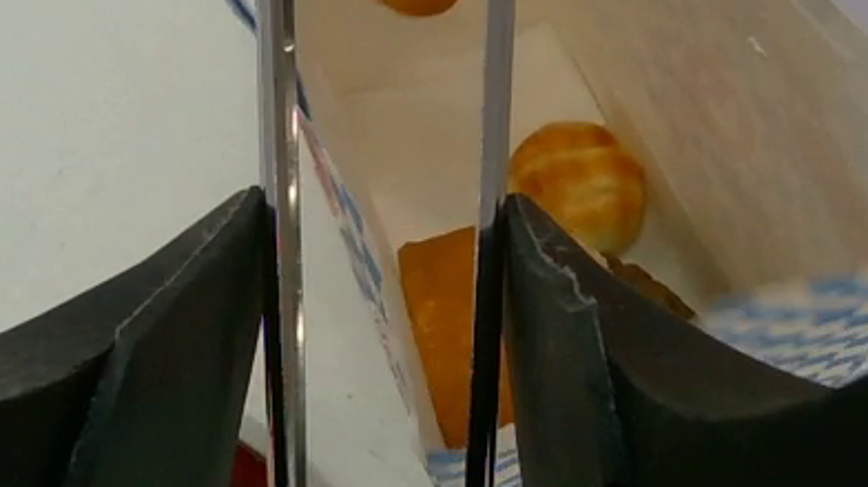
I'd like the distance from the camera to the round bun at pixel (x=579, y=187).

415 mm.

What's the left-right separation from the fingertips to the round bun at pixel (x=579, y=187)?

About 82 mm right.

